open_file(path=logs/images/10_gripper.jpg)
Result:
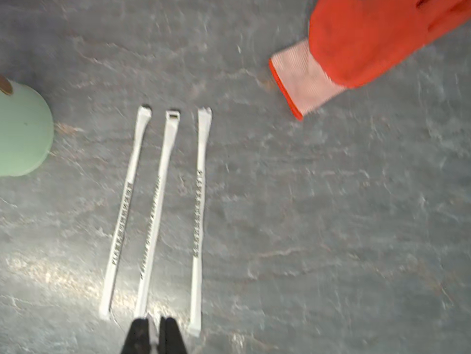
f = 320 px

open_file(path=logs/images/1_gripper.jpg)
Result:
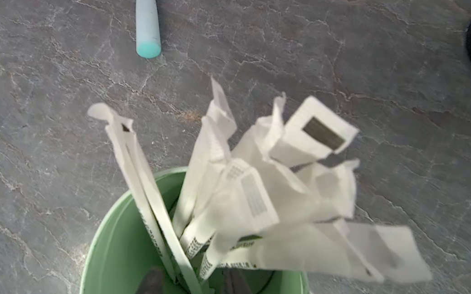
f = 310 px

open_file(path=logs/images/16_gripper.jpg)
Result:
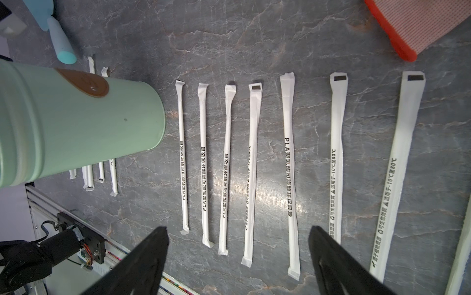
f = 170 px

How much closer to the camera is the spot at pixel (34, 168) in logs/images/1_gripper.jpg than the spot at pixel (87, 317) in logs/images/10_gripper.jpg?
2.1 inches
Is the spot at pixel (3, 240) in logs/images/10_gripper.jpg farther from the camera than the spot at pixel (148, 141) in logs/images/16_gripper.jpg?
yes
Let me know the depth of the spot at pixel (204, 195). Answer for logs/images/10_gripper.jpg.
14.6 inches
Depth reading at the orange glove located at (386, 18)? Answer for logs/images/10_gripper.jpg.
14.7 inches
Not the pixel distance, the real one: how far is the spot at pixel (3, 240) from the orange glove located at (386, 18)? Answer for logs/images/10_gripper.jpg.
19.1 inches
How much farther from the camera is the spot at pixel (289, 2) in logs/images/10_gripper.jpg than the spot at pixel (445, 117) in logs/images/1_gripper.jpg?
2.9 inches
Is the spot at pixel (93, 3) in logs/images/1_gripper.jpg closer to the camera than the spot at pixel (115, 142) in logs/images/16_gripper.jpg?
no
